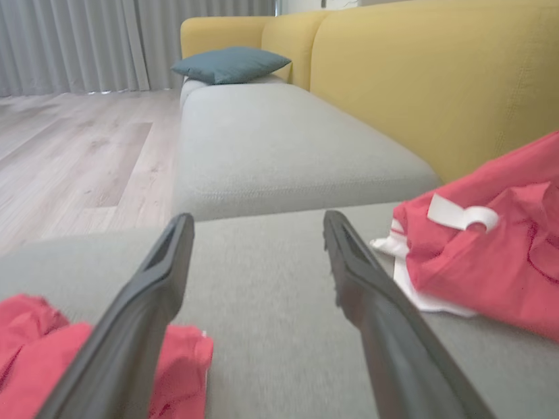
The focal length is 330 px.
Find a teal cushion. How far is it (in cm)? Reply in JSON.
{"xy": [229, 63], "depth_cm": 162.4}
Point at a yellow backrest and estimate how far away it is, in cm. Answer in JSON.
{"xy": [466, 71], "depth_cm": 65.5}
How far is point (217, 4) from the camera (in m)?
3.28
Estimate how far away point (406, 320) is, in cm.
6.5
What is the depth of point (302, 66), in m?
1.66
